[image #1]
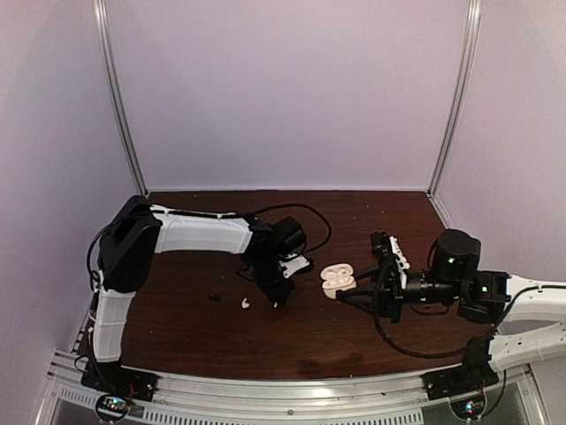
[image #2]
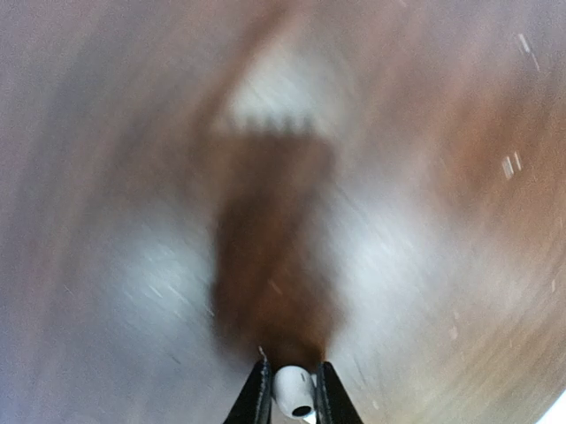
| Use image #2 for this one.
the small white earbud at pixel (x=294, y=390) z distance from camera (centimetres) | 8.3 |
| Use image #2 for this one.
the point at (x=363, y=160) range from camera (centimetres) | 8.1 |
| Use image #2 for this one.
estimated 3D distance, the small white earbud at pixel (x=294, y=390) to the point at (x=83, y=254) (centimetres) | 8.1 |
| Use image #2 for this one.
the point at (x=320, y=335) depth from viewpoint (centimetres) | 9.3 |
